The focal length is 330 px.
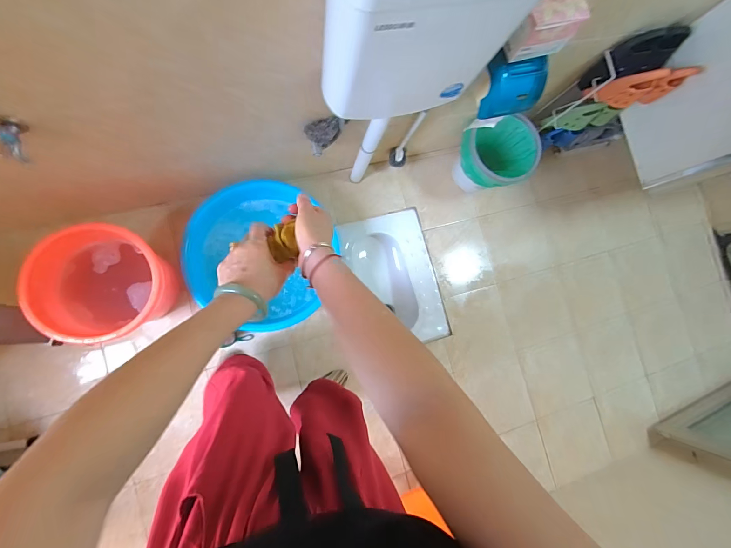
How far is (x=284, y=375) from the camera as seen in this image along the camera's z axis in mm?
1238

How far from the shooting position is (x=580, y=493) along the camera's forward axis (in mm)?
1371

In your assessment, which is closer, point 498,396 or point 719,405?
point 498,396

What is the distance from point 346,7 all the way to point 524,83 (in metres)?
0.552

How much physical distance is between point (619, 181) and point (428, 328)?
44.65 inches

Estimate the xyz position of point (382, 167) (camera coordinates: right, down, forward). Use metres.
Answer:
(0.068, -0.429, 1.348)

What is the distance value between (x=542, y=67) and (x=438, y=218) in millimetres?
663

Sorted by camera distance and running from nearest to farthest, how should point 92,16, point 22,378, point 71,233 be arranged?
point 92,16 < point 71,233 < point 22,378

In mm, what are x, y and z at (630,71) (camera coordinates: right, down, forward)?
(776, -593, 979)

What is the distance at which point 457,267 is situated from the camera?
4.650 feet

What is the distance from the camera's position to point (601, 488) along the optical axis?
4.526ft

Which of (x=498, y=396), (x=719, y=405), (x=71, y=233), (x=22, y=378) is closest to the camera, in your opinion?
(x=71, y=233)

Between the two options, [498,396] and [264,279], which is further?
[498,396]

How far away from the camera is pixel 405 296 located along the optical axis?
142.7 cm

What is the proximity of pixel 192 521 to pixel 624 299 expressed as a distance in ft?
5.935

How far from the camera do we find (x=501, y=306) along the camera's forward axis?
1.432 m

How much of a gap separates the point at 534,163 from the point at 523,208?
263 mm

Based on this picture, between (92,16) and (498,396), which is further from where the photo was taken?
(498,396)

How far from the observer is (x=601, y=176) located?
5.153 ft

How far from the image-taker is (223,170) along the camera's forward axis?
1018 millimetres

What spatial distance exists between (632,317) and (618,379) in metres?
0.290

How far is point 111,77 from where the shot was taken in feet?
2.037

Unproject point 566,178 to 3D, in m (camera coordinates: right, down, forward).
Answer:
(0.973, -0.462, 1.616)
